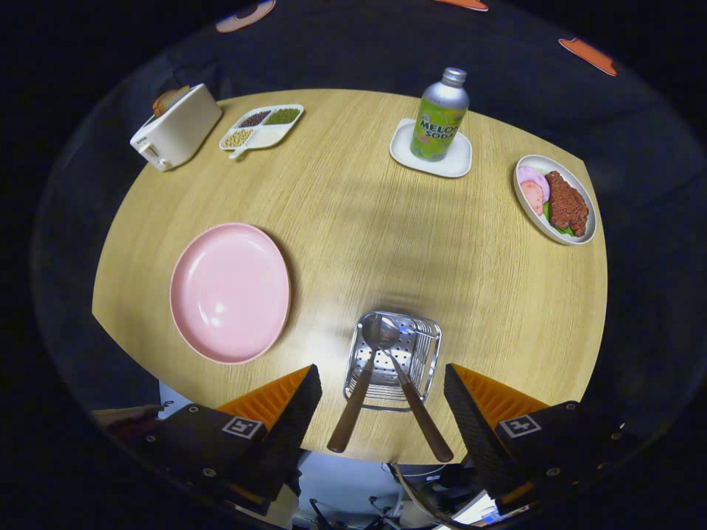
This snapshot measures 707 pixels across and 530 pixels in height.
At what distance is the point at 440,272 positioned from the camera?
0.30 m

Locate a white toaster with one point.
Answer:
(175,127)

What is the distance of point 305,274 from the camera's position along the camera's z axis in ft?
1.01

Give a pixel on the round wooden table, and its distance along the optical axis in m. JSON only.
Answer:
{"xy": [364, 220], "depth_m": 0.323}

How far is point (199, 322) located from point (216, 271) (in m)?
0.09

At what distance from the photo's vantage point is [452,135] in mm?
266

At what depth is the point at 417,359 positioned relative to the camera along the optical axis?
256mm

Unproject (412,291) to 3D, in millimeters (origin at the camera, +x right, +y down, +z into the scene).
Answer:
(73, 38, 293)

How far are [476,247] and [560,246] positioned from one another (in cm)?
17.1

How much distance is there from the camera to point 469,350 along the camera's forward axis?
26.2 cm

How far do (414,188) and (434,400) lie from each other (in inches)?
13.28

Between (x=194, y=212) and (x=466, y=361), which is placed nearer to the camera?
(x=466, y=361)

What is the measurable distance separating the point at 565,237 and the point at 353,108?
47.9 centimetres

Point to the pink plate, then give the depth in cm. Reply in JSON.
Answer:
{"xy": [230, 294], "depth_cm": 30.3}

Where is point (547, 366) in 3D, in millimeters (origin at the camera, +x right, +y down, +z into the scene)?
(279, 171, 236)

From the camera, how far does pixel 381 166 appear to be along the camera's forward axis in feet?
1.13

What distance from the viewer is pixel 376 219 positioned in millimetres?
322

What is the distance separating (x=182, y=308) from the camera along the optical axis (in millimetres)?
291

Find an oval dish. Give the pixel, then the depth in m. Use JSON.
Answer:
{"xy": [554, 198], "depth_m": 0.284}

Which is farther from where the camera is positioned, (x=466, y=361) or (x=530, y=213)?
(x=530, y=213)

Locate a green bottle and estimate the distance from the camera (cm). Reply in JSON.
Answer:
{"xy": [441, 114], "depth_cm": 22.5}

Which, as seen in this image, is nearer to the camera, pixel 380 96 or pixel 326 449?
pixel 326 449

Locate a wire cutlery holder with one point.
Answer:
[393, 358]
